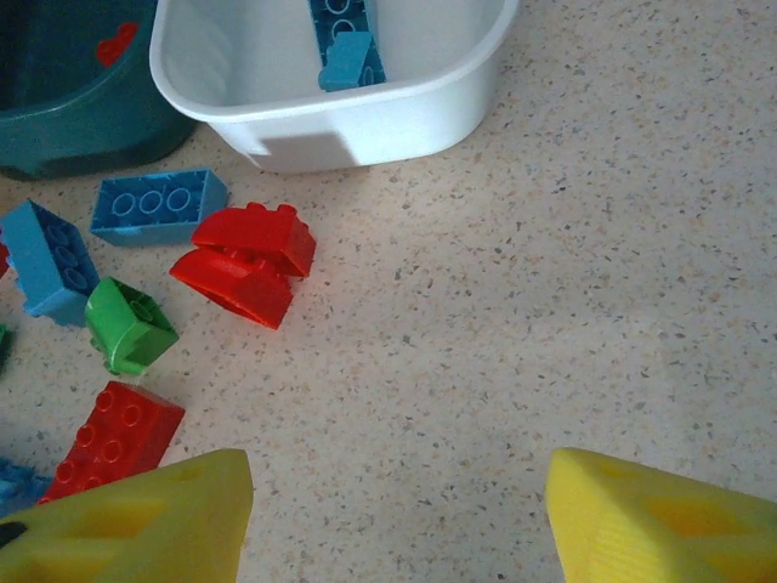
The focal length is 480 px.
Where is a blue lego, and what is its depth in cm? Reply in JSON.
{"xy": [152, 209], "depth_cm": 24.8}
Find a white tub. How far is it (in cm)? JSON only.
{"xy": [236, 63], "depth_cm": 27.2}
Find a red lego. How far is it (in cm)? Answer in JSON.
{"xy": [123, 442], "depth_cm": 20.2}
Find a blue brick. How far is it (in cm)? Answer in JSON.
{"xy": [355, 66], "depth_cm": 22.9}
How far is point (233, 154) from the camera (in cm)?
26.9
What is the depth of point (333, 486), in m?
0.20
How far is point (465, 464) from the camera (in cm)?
19.4
